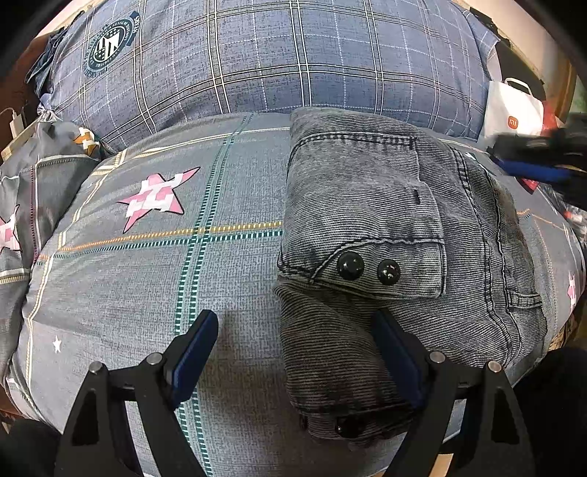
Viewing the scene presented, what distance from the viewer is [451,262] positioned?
4.31 inches

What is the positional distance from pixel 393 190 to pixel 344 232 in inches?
1.86

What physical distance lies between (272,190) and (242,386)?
16.1cm

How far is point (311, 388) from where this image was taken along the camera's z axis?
0.294 ft

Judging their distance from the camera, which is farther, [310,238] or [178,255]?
[178,255]

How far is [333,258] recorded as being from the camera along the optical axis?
0.355ft

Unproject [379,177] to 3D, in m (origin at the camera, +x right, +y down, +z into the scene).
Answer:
(0.056, -0.048, 0.132)

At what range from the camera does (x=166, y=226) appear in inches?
6.95

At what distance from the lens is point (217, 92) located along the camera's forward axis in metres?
0.323

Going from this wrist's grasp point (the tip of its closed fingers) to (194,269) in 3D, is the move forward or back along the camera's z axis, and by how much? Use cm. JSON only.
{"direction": "forward", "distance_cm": 2.1}

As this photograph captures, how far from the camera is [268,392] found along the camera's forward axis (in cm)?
10.9

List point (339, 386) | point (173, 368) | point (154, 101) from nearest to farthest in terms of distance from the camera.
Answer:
point (173, 368)
point (339, 386)
point (154, 101)

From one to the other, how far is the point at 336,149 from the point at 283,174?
0.084 meters

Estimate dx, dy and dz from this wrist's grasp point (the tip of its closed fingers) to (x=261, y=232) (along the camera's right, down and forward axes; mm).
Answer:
(-23, -50, 41)

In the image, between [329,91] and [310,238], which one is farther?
[329,91]

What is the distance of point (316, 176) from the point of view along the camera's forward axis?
0.434ft

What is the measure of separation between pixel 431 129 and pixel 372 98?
0.185 metres

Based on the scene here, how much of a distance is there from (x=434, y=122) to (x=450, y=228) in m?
0.483

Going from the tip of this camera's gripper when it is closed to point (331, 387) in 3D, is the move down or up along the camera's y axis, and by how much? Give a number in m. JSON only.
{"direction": "down", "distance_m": 0.026}

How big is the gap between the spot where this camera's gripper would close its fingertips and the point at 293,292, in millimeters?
20

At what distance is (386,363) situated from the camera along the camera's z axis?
87mm

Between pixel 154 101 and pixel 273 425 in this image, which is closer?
pixel 273 425

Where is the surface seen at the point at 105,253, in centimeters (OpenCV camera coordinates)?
(-17.9, 0.1, 16.2)

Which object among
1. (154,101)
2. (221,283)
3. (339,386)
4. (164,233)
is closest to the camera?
(339,386)

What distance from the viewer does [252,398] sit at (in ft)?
0.352

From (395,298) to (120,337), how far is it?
0.604 feet

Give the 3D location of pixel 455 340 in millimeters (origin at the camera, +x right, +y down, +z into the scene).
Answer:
(96, 52, 100)
